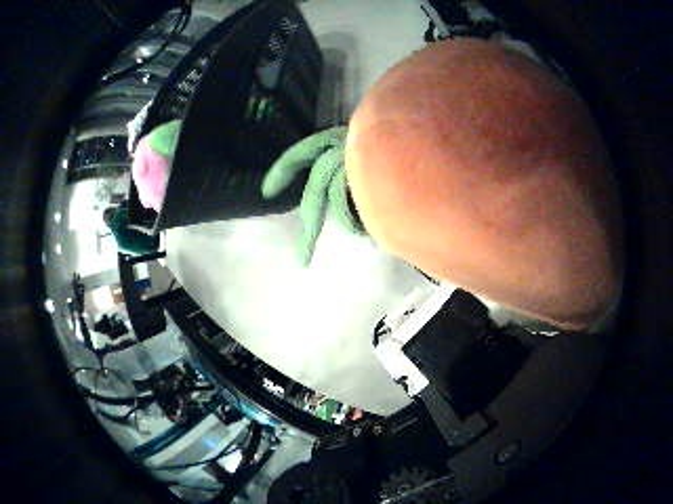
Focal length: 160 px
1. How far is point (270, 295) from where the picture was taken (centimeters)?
Estimated at 21.1 centimeters.
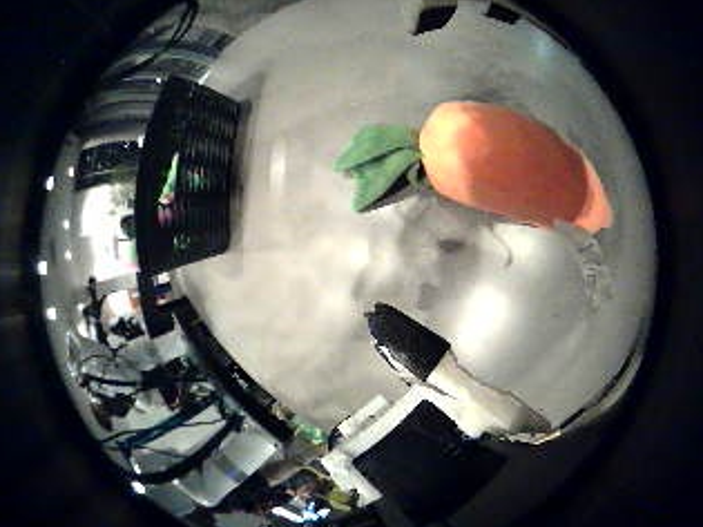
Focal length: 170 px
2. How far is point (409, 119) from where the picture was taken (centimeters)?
Estimated at 9.9 centimeters.
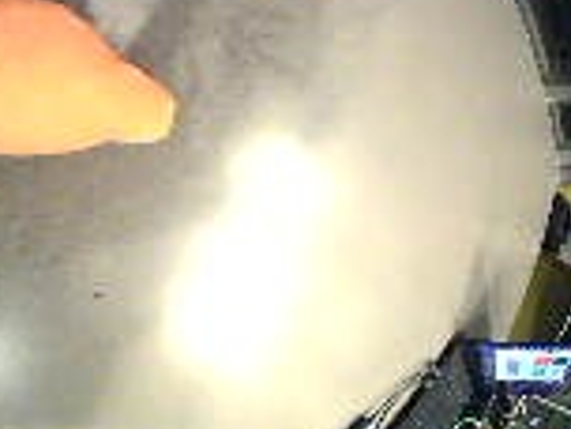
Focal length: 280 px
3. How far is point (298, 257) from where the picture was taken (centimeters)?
Estimated at 18.3 centimeters.
